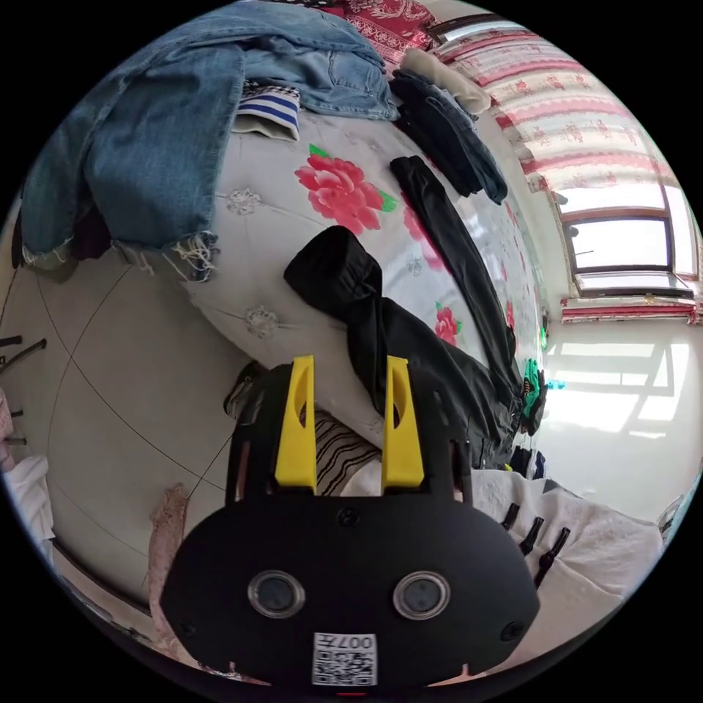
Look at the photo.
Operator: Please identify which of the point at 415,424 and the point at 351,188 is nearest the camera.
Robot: the point at 415,424
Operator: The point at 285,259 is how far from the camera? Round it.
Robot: about 0.18 m
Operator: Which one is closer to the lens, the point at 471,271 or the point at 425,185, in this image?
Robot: the point at 425,185
